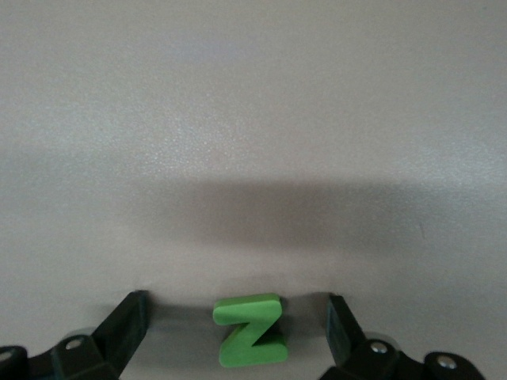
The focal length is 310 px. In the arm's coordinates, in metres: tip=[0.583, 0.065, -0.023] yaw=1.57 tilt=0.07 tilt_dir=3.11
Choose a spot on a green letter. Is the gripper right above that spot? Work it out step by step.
Green letter: at (247, 347)
Where the gripper would land: (236, 309)
Gap right in the picture: about 0.006 m
Gap up in the picture: about -0.009 m
Picture right, in the arm's axes = (cos(yaw), sin(yaw)) = (cos(1.57), sin(1.57)) = (0.001, 1.000)
Picture up, in the arm's axes = (-sin(yaw), cos(yaw)) = (-1.000, 0.001)
Move = gap right * picture right + gap up * picture up = 0.006 * (0.001, 1.000) + (-0.009) * (-1.000, 0.001) = (0.009, 0.006) m
Target = tip + move = (0.583, 0.065) + (0.009, 0.006) = (0.592, 0.071) m
Distance to move = sqrt(0.009^2 + 0.006^2) = 0.011 m
Lined up (within 0.02 m)? 0.011 < 0.02, so yes
